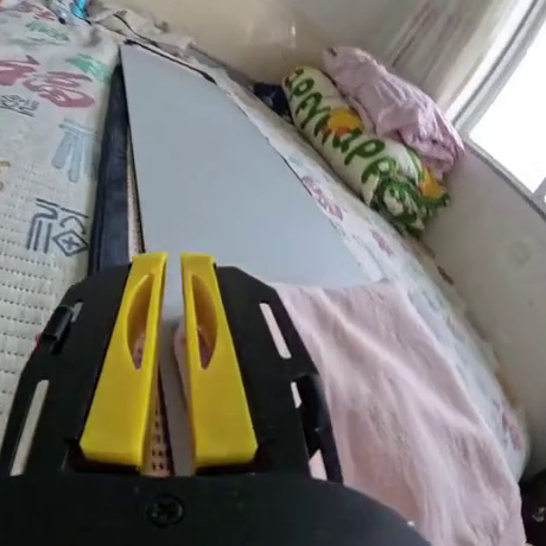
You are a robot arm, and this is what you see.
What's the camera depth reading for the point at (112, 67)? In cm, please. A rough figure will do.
The image puts the point at (112, 67) at a depth of 99 centimetres.
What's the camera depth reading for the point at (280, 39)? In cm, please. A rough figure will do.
The image puts the point at (280, 39) at a depth of 265 centimetres.
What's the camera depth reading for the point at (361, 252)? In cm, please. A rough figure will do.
The image puts the point at (361, 252) at a depth of 114 centimetres.
